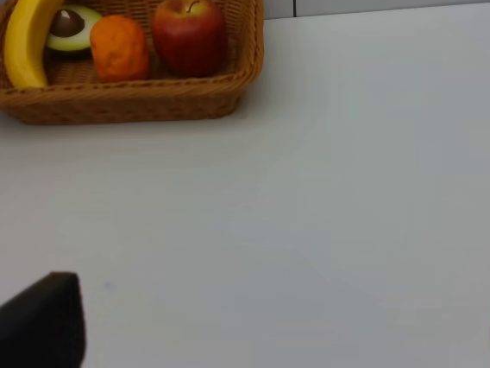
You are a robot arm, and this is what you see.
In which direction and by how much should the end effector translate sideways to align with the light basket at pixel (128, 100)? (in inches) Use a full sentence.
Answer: The TCP must translate sideways to align with the light basket at pixel (128, 100), by 5.7in left.
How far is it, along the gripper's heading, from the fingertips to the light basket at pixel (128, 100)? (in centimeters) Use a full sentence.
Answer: Projected onto the approach axis, the distance from the fingertips to the light basket at pixel (128, 100) comes to 39.0cm.
